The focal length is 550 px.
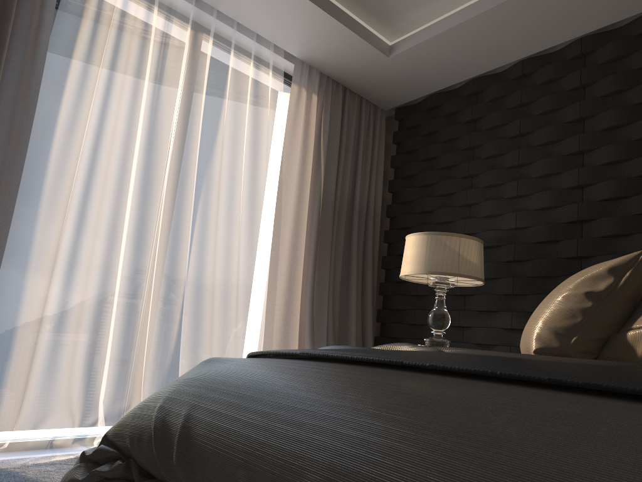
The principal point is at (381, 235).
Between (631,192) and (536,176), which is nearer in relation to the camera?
(631,192)

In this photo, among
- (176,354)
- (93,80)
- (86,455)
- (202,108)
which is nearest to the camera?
(86,455)

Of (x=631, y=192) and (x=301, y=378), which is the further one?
(x=631, y=192)

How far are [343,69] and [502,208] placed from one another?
1.49m

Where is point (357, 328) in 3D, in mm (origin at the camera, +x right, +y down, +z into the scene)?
(-177, 665, 3944)

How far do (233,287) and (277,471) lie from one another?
8.26 feet

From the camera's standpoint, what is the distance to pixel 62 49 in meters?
2.63

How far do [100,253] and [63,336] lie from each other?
423mm

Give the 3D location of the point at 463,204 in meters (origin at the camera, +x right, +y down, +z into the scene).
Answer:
(0.54, -0.21, 3.65)

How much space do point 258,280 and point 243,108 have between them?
1.07 meters

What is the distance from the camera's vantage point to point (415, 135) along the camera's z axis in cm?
421

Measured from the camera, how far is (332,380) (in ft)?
3.40

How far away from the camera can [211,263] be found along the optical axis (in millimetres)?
3178

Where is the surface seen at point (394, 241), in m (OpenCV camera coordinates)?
(0.09, 0.04, 4.13)

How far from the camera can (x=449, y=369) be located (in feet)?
3.24

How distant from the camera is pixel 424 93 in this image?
4112mm

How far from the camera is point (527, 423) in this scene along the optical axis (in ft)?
2.27

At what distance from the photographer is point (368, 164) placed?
14.0 feet

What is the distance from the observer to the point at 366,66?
3793 mm

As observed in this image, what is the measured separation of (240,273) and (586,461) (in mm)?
3007

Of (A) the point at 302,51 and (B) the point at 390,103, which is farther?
(B) the point at 390,103

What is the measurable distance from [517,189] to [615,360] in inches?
70.8

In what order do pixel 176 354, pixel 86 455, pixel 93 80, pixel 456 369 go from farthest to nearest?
pixel 176 354 → pixel 93 80 → pixel 86 455 → pixel 456 369
